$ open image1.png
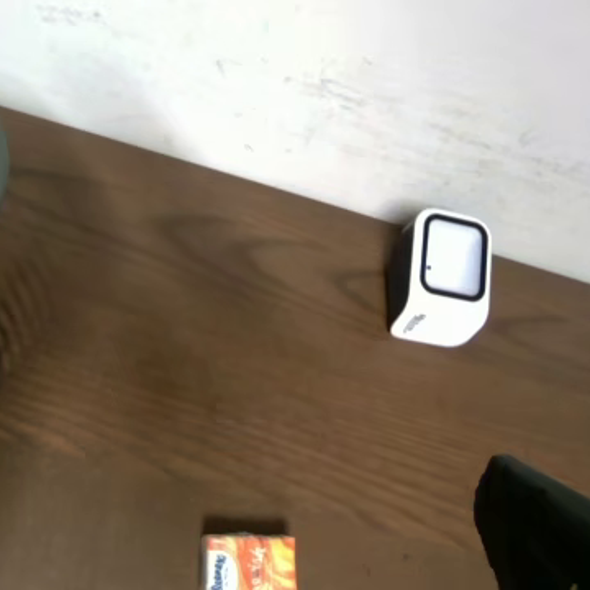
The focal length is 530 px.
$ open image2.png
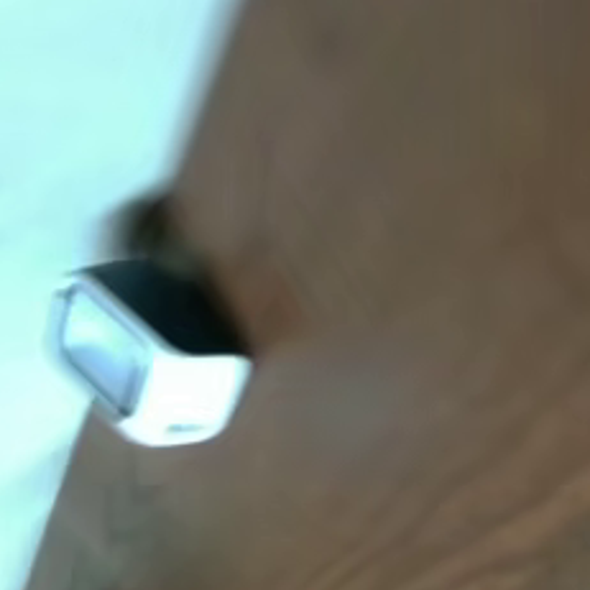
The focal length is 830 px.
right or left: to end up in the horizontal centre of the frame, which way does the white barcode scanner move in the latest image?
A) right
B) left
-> A)
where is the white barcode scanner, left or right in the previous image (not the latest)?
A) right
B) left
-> A)
